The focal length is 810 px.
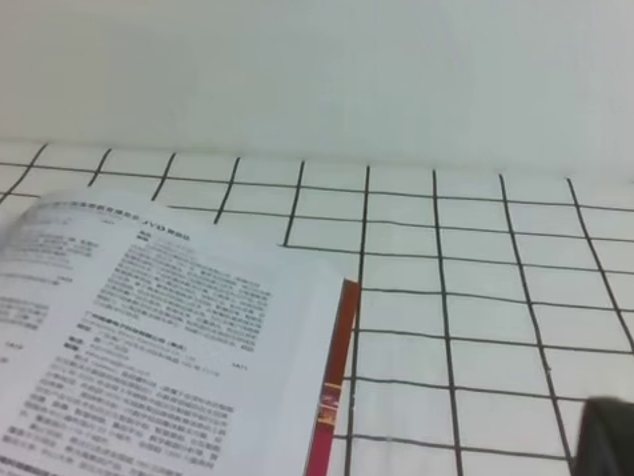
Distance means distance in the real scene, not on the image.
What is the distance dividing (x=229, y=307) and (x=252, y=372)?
48 mm

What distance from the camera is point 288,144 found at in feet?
1.941

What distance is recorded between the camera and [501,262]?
0.489 metres

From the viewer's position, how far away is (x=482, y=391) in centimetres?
38.9

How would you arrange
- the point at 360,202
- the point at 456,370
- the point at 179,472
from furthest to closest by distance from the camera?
the point at 360,202
the point at 456,370
the point at 179,472

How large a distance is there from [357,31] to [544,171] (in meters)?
0.170

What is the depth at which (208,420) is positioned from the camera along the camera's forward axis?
34.4 cm

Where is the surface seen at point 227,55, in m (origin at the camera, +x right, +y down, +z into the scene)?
(-0.062, -0.125, 0.558)

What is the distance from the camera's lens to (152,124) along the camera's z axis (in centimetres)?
58.9

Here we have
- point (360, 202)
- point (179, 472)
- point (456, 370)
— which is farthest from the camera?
point (360, 202)

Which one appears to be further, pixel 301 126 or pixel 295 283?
pixel 301 126

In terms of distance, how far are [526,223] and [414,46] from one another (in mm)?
139

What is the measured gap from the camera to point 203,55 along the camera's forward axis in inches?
22.00

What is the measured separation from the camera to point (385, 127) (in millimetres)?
580

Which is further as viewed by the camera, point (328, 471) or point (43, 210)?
point (43, 210)

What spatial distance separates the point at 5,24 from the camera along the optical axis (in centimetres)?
55.6

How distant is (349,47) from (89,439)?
333 millimetres

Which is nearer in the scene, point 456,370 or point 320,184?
point 456,370

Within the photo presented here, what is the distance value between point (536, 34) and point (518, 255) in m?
0.151

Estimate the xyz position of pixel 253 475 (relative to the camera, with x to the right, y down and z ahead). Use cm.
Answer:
(-2.5, 9.5, 32.3)

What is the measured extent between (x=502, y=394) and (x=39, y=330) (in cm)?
21.5

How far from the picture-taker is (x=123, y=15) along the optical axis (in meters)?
0.547

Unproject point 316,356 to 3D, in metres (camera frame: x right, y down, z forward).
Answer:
(0.000, 0.058, 0.393)
